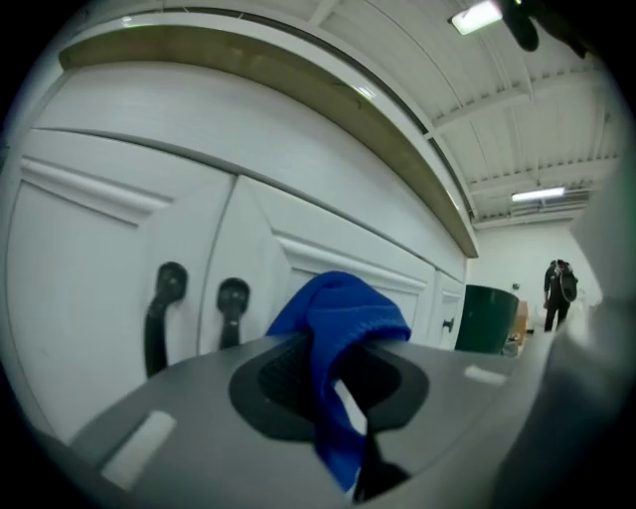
### Determine the distance from the spot at [378, 202] to the spot at [237, 288]. In centimeters, please.
~14.4 cm

### At which pixel can you see the cloth, and how far away, in centimeters?
[338, 323], 8.4 cm

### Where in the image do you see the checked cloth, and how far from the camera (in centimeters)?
I can't answer that: there isn't a checked cloth in the photo.

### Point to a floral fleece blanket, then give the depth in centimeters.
The camera can't see the floral fleece blanket from here.

